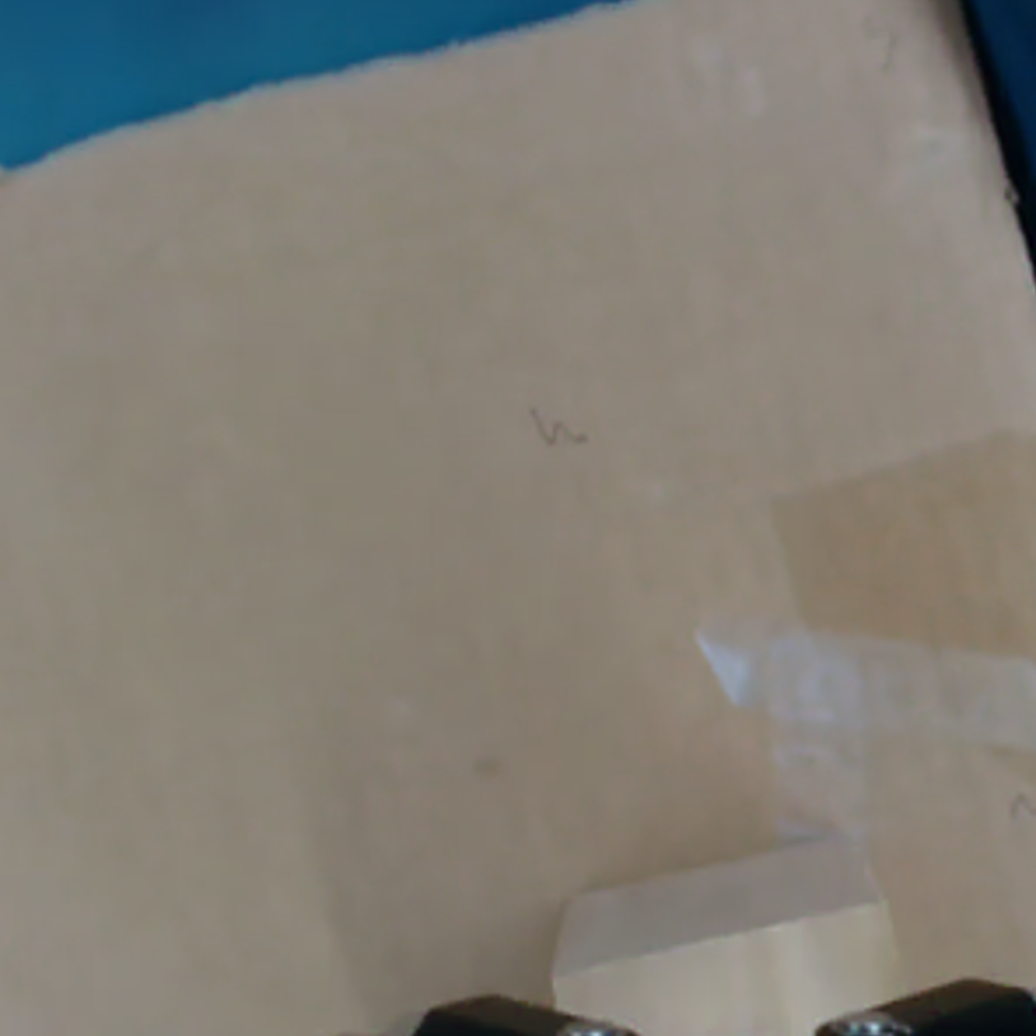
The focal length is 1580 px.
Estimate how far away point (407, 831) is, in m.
0.329
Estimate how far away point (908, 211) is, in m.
0.328
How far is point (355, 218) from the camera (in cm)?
32.6
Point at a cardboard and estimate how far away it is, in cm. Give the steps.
Location: (215, 477)
Opposite edges: (236, 98), (401, 1011)
Span in pixels = √((401 - 236)² + (1011 - 98)²) = 928 px
Physical span ≈ 19.2 cm
Distance from the camera = focal length · physical span / span in pixels = 1580 · 19.2 / 928 = 32.7 cm
